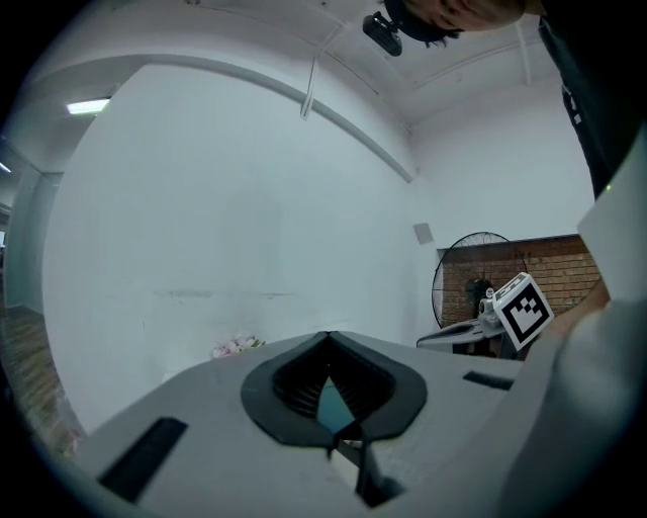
Q1. If I'm looking through this camera, how far away is point <417, 285>? Answer in cm. Leave out the unit.
A1. 131.4

Q2. Can you estimate how far point <339, 128> is from point <386, 291>? Answer in cm. Leave out the unit.
A2. 114.3

Q3. Camera-to-point <456, 273> range? Answer in cm. Leave out the unit.
A3. 124.0

Q4. Which of point <386, 291> and point <397, 213> is the camera farther from?
A4. point <397, 213>

Q5. How much distance separates the camera from point <391, 156>? Answer in cm. Leave out the unit.
A5. 107.9

Q6. Work out how far point <419, 237> is from the camera's viewpoint. Answer in cm. Leave out the unit.
A6. 135.6

Q7. Work out how far point <339, 128> is from the camera's viewpoint. Answer in cm. Leave out the unit.
A7. 82.3

Q8. Checking: how far is point <456, 273> from point <397, 213>? Answer in cm. Leave out the unit.
A8. 88.7

